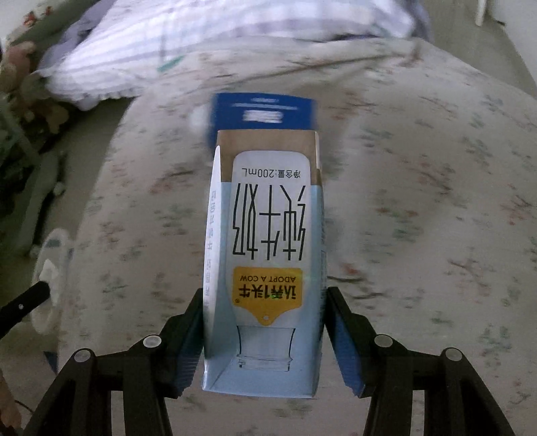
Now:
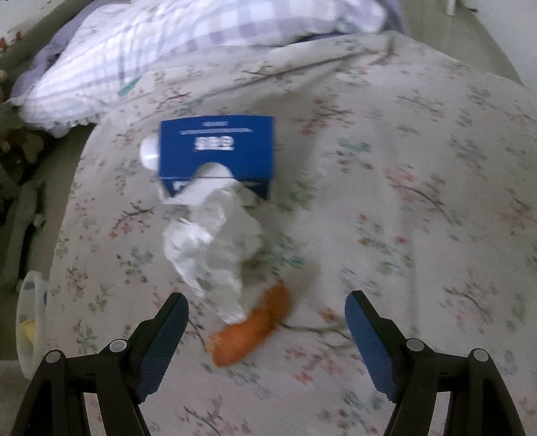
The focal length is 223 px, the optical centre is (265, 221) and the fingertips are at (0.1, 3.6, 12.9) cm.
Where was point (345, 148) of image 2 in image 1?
[371, 134]
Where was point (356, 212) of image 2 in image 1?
[377, 187]
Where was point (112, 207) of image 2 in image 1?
[153, 169]
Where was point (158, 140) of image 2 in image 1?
[208, 110]
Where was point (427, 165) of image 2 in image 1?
[440, 156]
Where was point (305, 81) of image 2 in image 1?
[339, 75]
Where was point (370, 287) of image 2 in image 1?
[385, 248]
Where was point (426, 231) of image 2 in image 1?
[434, 210]
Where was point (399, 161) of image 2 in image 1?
[416, 150]
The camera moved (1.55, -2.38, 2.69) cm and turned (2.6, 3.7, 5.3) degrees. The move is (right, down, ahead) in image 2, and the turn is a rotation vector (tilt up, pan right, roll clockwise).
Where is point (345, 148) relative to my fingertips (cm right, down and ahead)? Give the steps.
Same point in image 1: (371, 134)
Lens distortion: too large to triangulate
Depth by eye ≈ 17.3 cm
Right of the camera ≈ 6.8 cm
Down from the camera ≈ -6.2 cm
Offset = (right, down, depth) - fingertips = (6.8, -6.2, 17.3) - (0.1, 3.6, 12.9) = (6.7, -9.8, 4.4) cm
Between the fingers? no
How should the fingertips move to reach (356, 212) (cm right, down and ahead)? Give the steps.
Same point in image 1: (377, 187)
Lens distortion: too large to triangulate
Depth by eye ≈ 15.5 cm
Right of the camera ≈ 6.8 cm
Down from the camera ≈ -0.7 cm
Offset = (right, down, depth) - fingertips = (6.8, -0.7, 15.5) - (0.1, 3.6, 12.9) = (6.7, -4.3, 2.6) cm
Between the fingers? no
